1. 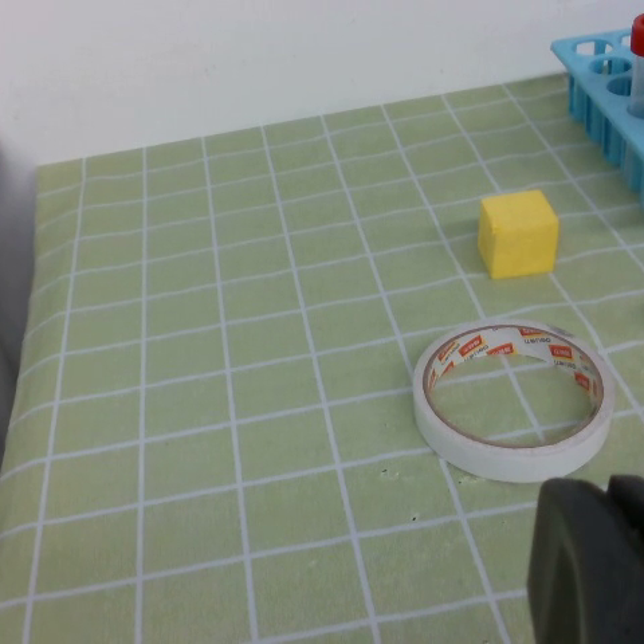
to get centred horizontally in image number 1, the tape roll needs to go left.
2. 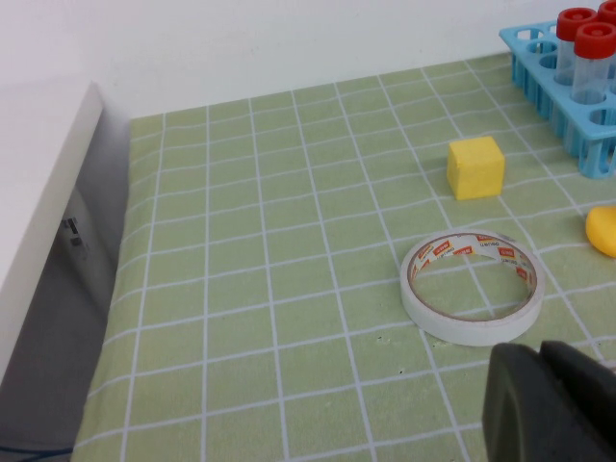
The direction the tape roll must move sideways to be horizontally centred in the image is left.
